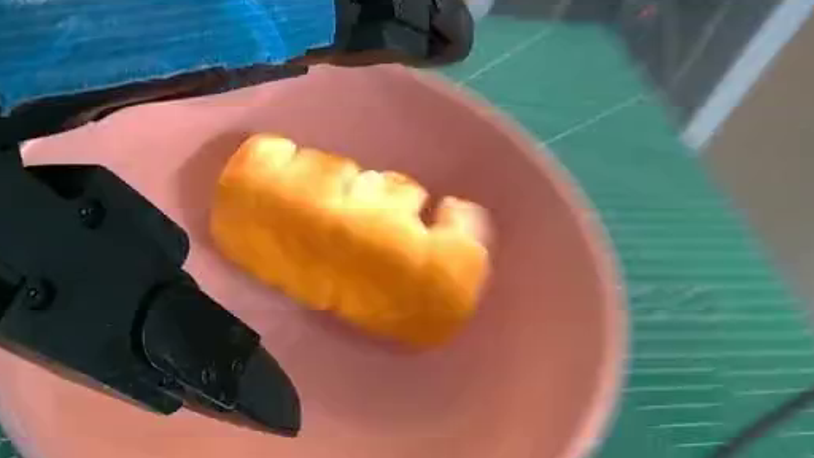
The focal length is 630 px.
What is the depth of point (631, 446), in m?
0.256
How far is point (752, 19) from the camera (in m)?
1.178
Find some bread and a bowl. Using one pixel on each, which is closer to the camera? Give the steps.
Bread: at (333, 232), depth ≈ 23.5 cm
Bowl: at (445, 442), depth ≈ 20.8 cm
Depths: 20.8 < 23.5
Answer: bowl
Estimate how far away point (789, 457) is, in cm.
26.3
